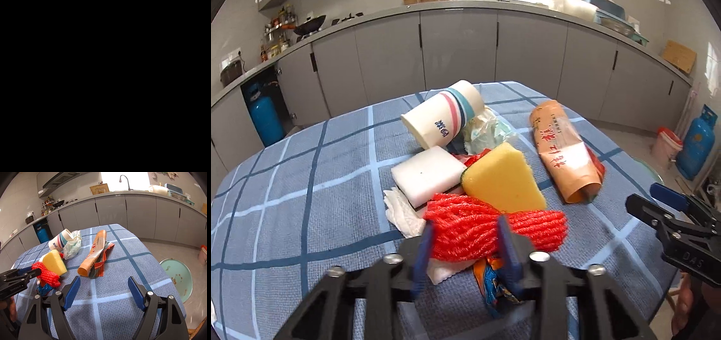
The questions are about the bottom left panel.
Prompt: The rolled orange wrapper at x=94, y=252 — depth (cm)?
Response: 21.0 centimetres

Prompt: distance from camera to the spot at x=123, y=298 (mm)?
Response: 128 millimetres

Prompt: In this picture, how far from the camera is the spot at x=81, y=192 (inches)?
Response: 52.3 inches

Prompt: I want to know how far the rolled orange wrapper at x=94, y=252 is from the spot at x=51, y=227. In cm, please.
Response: 192.3 centimetres

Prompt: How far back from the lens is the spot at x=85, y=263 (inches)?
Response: 6.7 inches

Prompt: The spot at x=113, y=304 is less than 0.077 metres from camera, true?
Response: no

